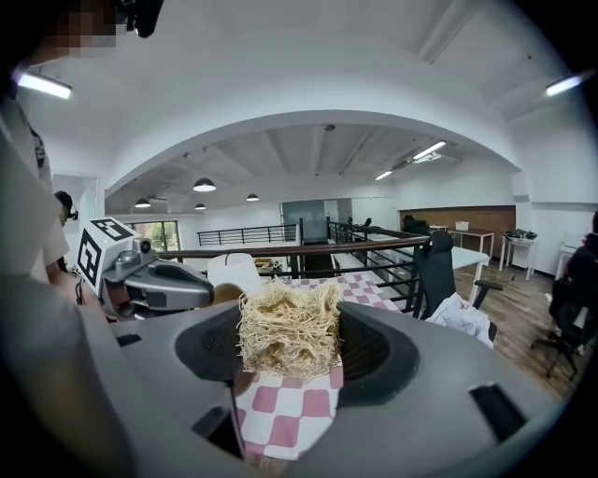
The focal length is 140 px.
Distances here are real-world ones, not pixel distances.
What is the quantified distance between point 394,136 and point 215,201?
779.1 cm

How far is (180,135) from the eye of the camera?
1.063 meters

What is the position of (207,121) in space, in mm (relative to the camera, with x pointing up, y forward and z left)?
(1107, 1030, 864)

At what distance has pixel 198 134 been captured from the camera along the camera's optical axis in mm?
1059

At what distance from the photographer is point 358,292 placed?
80.9cm

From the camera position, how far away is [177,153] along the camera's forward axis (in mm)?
1250

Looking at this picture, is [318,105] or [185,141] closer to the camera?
[318,105]

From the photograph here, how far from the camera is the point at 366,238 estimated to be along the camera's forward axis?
8.552 ft

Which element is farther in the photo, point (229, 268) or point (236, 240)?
point (236, 240)

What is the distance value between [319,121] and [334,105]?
22.2cm

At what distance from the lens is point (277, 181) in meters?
6.294

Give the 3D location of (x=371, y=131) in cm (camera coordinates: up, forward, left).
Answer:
(266.0, 290.2, -193.6)

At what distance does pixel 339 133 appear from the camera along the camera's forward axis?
3.231 m

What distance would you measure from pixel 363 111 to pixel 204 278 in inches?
61.24

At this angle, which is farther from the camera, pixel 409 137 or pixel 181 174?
pixel 181 174

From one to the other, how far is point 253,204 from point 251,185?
94.4 cm

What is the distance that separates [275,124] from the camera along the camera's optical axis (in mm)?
1140

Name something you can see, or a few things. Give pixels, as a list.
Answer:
- straw-coloured fibre scrubber [287,328]
